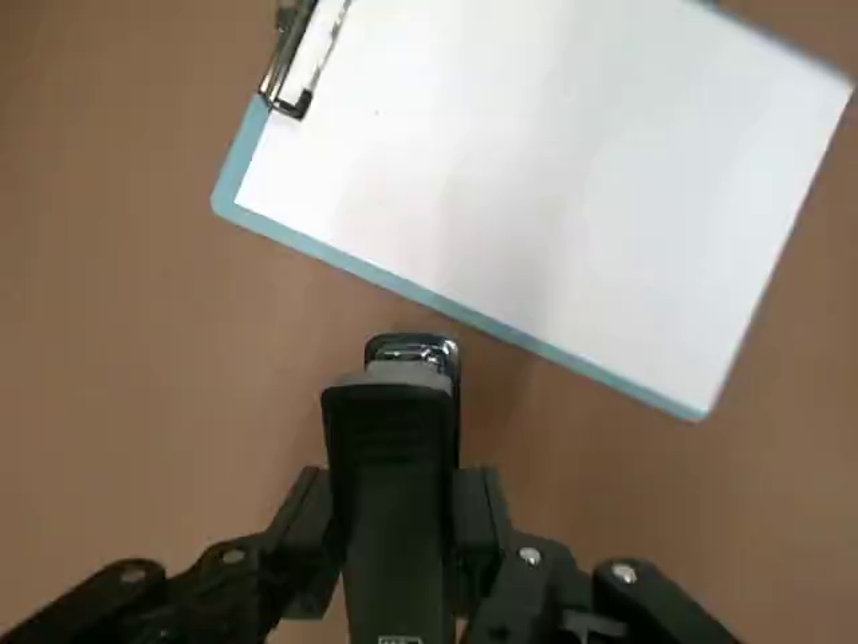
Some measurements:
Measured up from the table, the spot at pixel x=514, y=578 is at 20 centimetres.
